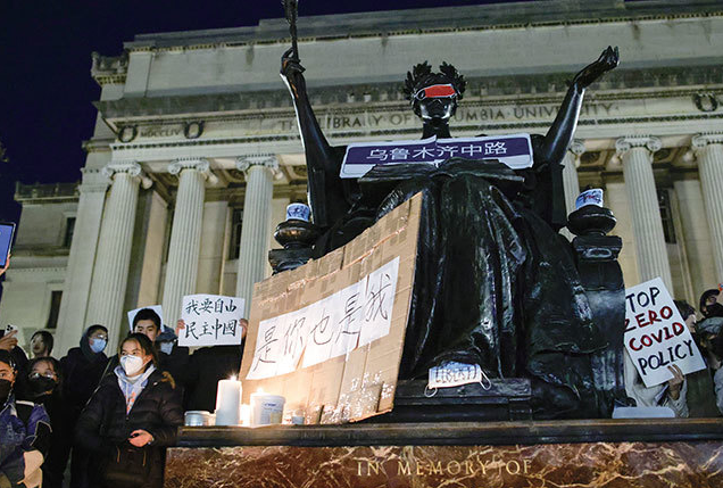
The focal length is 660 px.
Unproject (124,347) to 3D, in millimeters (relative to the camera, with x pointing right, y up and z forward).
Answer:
(-1772, -776, 5046)

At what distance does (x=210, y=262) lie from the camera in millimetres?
29149

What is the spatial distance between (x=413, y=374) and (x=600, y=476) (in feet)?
3.96

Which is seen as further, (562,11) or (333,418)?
(562,11)

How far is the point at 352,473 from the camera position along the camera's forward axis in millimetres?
2794

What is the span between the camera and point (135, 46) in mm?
31619

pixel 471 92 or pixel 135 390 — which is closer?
pixel 135 390

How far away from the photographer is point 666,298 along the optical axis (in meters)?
5.93

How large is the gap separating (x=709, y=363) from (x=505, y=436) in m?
4.55

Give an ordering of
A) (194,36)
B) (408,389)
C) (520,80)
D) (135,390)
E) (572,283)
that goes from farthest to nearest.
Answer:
(194,36) > (520,80) > (135,390) > (572,283) > (408,389)

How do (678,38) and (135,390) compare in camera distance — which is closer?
(135,390)

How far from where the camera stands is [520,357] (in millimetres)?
3768

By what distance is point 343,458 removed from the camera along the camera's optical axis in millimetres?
2820

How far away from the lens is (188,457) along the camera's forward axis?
2956mm

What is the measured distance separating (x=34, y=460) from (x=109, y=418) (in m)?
0.59

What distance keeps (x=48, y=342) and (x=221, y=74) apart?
24345mm

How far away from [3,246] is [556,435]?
5.20 meters

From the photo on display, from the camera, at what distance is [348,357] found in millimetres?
3547

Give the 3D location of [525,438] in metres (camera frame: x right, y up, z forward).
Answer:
(0.69, -0.81, 2.71)

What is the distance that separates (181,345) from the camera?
924cm

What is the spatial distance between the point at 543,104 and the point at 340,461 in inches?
985

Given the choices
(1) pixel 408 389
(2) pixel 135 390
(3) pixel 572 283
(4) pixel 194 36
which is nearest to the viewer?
(1) pixel 408 389

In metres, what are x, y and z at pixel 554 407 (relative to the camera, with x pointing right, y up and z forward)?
(1.01, -0.86, 3.41)
